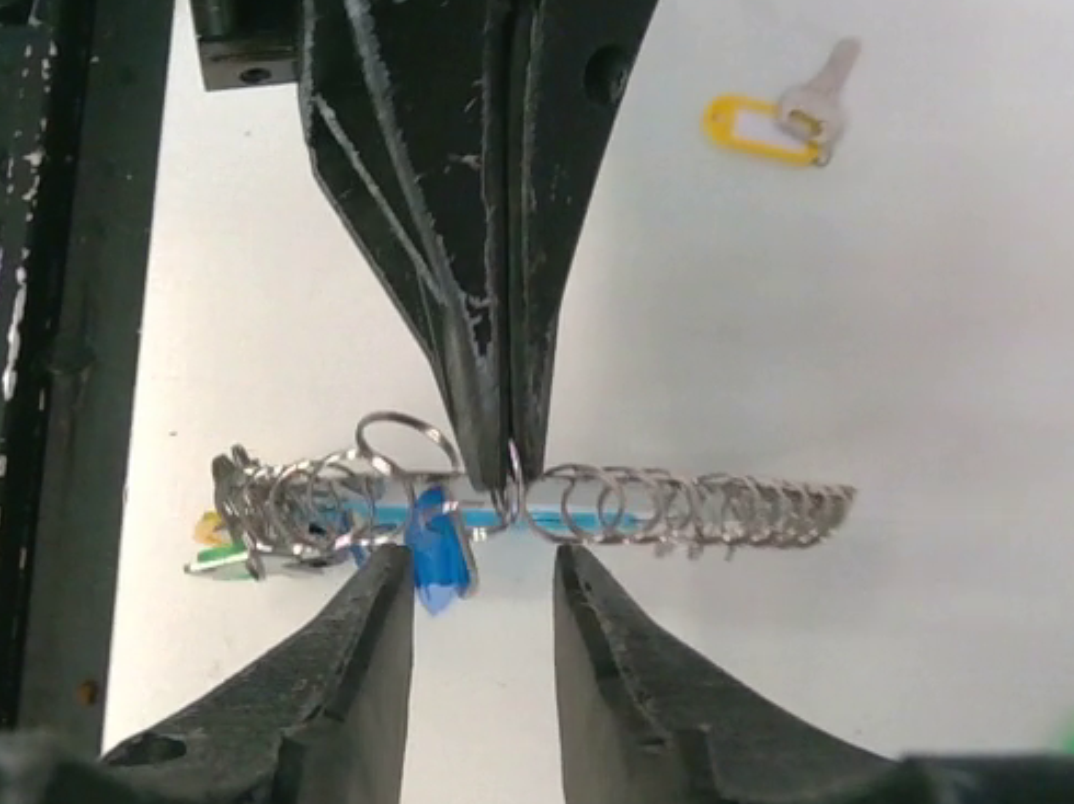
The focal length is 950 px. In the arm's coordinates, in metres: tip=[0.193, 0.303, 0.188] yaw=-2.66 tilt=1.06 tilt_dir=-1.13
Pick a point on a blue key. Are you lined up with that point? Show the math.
Blue key: at (439, 566)
Where the gripper would land if it went straight down: (465, 577)
Error right in the image: about -0.006 m
Error up in the image: about 0.002 m
Image right, in the arm's axes = (cos(yaw), sin(yaw)) = (cos(-2.66), sin(-2.66)) = (-0.886, -0.463)
Image up, in the arm's axes = (-sin(yaw), cos(yaw)) = (0.463, -0.886)
Move = error right * image right + error up * image up = -0.006 * (-0.886, -0.463) + 0.002 * (0.463, -0.886) = (0.006, 0.001) m
New position = tip + move = (0.193, 0.303) + (0.006, 0.001) = (0.199, 0.304) m
Length of the move = sqrt(0.006^2 + 0.001^2) = 0.006 m
Lined up (within 0.02 m)? 0.006 < 0.02, so yes
